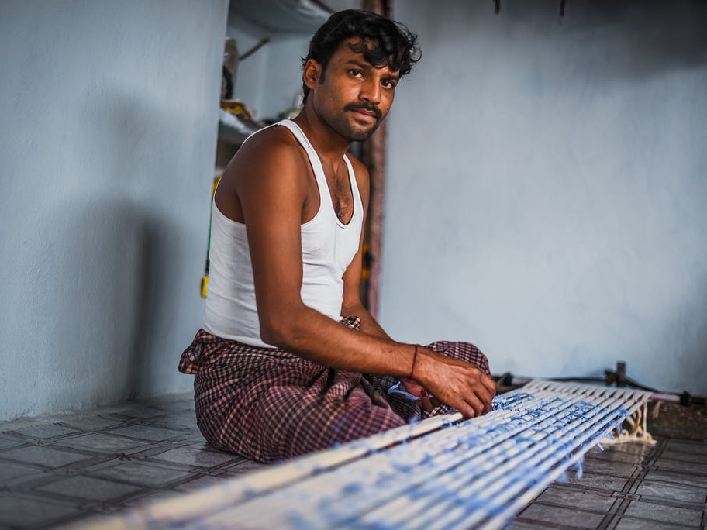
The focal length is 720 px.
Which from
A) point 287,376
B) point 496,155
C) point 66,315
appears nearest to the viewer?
point 287,376

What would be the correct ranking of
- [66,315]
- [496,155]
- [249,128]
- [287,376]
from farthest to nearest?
[496,155] → [249,128] → [66,315] → [287,376]

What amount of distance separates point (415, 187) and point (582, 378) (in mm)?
1391

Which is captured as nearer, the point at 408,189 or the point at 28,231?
the point at 28,231

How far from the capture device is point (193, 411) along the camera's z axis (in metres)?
2.53

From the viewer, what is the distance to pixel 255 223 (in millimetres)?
1659

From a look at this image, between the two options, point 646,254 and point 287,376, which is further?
point 646,254

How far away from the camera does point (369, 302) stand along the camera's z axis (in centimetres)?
409

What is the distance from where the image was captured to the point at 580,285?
3.64m

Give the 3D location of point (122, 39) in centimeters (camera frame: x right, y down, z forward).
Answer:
(-78, -76, 242)

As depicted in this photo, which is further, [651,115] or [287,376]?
[651,115]

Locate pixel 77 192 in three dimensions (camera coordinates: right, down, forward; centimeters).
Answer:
(-87, -23, 227)

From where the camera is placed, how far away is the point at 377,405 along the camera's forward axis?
185 centimetres

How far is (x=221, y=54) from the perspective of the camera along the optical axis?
2.98 metres

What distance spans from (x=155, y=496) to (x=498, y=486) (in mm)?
722

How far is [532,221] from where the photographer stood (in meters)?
3.79

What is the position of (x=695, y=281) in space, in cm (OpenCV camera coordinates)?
(159, 8, 337)

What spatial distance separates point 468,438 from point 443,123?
290cm

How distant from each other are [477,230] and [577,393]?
152cm

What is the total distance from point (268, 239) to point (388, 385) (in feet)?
2.23

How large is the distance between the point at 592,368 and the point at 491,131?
136cm

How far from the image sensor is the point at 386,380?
2.09 m

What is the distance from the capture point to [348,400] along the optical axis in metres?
1.66
